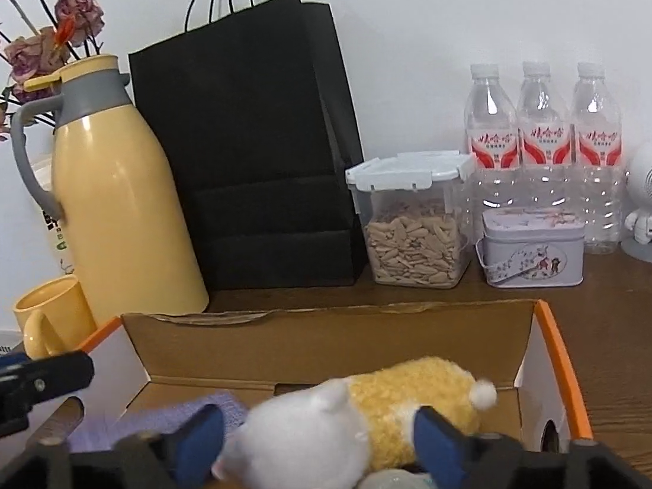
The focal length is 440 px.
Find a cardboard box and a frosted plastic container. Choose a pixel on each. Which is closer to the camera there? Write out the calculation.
Cardboard box: pixel (149, 362), depth ≈ 36.4 cm
Frosted plastic container: pixel (413, 198), depth ≈ 40.1 cm
Depths: 36.4 < 40.1
Closer: cardboard box
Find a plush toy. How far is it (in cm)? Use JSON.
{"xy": [304, 447], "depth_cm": 13.1}
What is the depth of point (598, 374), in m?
0.273
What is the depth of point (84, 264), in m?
0.416
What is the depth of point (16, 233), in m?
0.820
